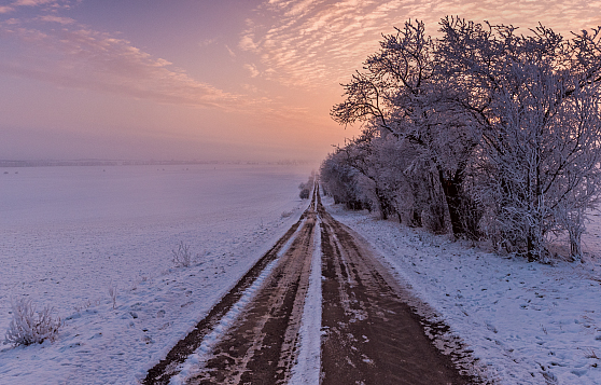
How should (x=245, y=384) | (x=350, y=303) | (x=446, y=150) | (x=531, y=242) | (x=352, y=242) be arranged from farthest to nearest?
1. (x=352, y=242)
2. (x=446, y=150)
3. (x=531, y=242)
4. (x=350, y=303)
5. (x=245, y=384)

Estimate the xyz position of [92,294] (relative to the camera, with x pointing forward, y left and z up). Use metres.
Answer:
(15.80, 8.15, -3.82)

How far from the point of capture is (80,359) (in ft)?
26.6

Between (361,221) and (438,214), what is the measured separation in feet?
39.1

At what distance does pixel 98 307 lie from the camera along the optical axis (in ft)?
39.3

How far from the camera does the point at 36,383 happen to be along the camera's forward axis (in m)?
7.21

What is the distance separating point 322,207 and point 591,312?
1802 inches

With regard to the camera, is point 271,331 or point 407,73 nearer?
point 271,331

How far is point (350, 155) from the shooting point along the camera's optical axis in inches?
1381

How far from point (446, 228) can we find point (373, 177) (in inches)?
379

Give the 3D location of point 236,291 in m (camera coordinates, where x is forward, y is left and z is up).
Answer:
(12.27, 1.93, -2.87)

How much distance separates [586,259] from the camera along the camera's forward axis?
46.0 ft

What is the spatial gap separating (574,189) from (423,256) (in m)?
6.36

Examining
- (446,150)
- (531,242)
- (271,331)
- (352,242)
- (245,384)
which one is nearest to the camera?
(245,384)

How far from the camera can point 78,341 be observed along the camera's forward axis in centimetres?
904

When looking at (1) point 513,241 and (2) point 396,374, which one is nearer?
(2) point 396,374

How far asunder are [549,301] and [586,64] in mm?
8837

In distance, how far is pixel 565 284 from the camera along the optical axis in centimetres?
1145

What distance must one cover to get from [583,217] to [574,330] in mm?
6594

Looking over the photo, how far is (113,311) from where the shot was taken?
36.9ft

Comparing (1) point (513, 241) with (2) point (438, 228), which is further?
(2) point (438, 228)

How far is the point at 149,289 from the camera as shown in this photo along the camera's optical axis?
13444mm

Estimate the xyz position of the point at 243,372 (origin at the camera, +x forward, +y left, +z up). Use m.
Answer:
(7.00, 0.94, -2.93)
